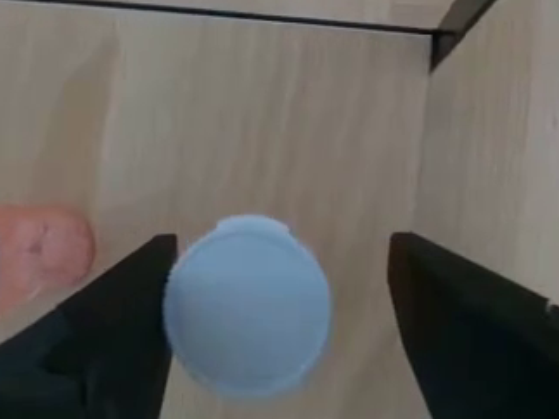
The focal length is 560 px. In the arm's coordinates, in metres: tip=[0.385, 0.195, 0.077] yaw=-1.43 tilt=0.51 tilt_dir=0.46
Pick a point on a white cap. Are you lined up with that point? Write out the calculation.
White cap: at (248, 309)
Going straight down, the gripper lands at: (300, 261)
Gap right in the image ≈ -0.006 m
Gap up in the image ≈ -0.005 m
Image right, in the arm's axes = (cos(yaw), sin(yaw)) = (cos(-1.43), sin(-1.43)) = (0.140, -0.990)
Image up, in the arm's axes = (-sin(yaw), cos(yaw)) = (0.990, 0.140)
Move = gap right * image right + gap up * image up = -0.006 * (0.140, -0.990) + (-0.005) * (0.990, 0.140) = (-0.006, 0.005) m
Target = tip + move = (0.385, 0.195) + (-0.006, 0.005) = (0.379, 0.200) m
Length of the move = sqrt((-0.006)^2 + 0.005^2) = 0.008 m
Lined up (within 0.02 m)? 0.008 < 0.02, so yes
